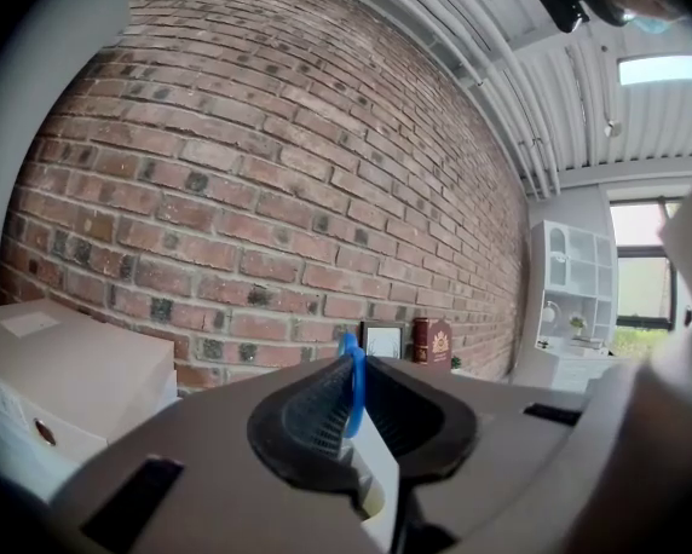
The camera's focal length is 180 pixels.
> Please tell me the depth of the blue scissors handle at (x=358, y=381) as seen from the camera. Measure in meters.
0.106 meters from the camera.
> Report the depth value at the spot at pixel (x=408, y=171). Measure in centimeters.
I'd estimate 51.3 centimeters.
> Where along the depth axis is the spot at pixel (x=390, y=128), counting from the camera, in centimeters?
Somewhere near 47.1 centimeters.
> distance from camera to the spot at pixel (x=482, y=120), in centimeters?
Looks like 95.7 centimeters.
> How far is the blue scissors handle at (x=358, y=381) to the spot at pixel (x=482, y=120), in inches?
~75.7 inches
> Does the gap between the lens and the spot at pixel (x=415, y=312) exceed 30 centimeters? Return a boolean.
True
